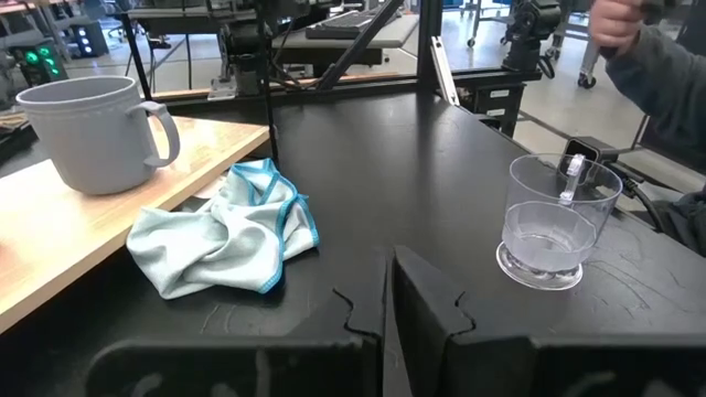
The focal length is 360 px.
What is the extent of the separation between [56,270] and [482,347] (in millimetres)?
306

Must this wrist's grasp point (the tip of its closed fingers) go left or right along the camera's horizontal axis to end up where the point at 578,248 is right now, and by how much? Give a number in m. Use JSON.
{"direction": "right", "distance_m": 0.153}

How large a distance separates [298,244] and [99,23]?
20.253 ft

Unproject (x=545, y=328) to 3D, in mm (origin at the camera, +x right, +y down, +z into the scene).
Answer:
(134, 89, 250)

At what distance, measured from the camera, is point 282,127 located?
589 mm

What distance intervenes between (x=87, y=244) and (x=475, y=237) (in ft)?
1.073

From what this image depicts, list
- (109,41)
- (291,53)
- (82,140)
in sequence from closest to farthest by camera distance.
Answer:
(82,140)
(291,53)
(109,41)

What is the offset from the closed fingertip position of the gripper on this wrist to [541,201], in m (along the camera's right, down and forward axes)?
(0.116, -0.020, 0.133)

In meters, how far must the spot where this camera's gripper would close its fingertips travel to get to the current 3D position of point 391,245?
0.223

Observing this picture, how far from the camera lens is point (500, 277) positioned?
29.3cm

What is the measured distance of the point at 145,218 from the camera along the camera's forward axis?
0.299 m

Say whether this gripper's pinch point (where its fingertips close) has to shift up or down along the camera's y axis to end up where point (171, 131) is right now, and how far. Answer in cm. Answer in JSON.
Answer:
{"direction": "up", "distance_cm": 8.3}

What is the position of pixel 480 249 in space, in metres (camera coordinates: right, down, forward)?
(0.112, 0.043, 0.322)

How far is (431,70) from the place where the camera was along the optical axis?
74.2cm

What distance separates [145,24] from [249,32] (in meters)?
0.644

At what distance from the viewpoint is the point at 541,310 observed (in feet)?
0.864

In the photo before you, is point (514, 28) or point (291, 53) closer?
point (514, 28)

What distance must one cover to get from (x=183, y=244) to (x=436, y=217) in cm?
23.5

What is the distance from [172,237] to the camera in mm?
296

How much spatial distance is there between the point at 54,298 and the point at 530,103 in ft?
12.755

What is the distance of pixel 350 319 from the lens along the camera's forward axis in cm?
6.2

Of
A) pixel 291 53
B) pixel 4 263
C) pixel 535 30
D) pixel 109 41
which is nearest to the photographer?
pixel 4 263

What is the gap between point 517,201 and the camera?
10.24 inches

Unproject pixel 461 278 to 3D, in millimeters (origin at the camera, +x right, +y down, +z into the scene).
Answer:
(87, 62, 293)

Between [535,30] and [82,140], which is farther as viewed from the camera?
[535,30]

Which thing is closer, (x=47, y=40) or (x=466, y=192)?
(x=466, y=192)

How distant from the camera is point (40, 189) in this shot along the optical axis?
1.140 ft
